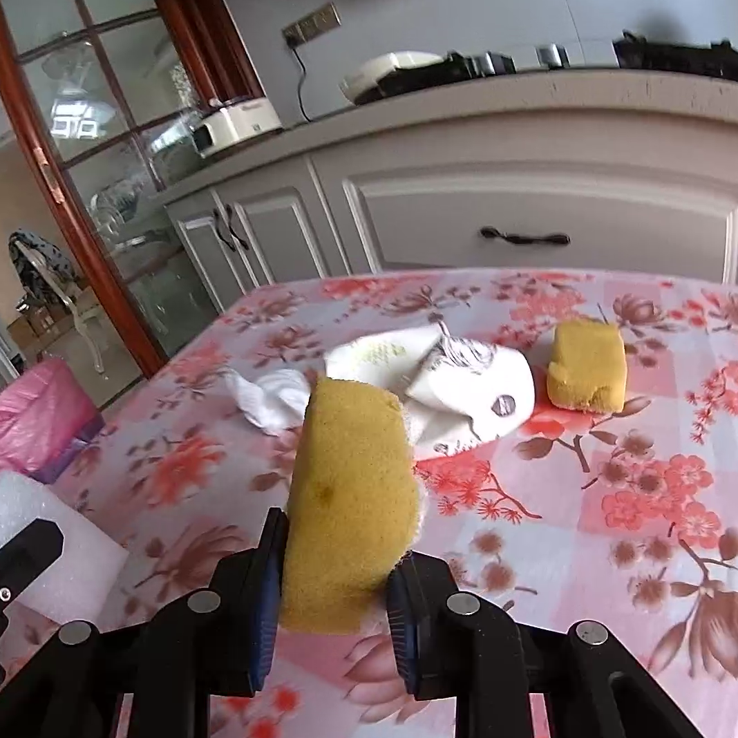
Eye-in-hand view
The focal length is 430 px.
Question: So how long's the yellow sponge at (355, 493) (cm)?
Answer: ~6.7 cm.

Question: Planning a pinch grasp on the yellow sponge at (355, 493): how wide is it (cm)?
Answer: ~3.1 cm.

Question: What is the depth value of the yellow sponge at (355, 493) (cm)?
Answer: ~9.7 cm.

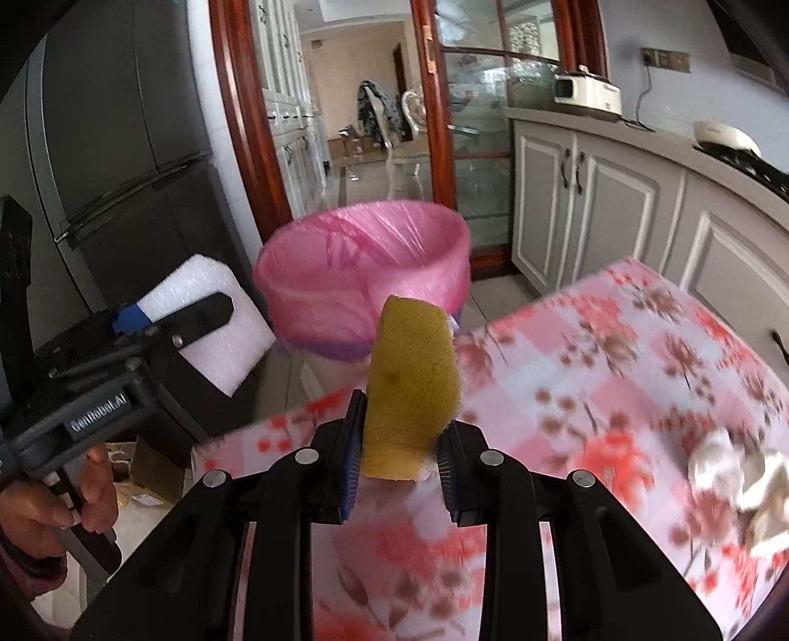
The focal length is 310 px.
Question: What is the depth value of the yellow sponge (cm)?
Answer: ~9.5 cm.

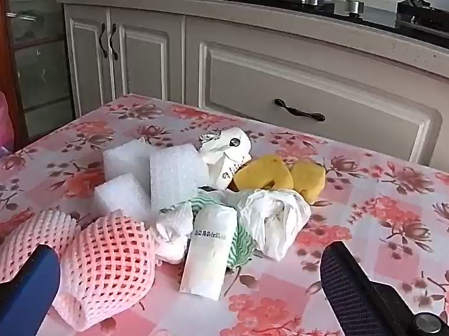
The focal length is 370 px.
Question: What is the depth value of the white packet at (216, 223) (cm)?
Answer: ~35.3 cm.

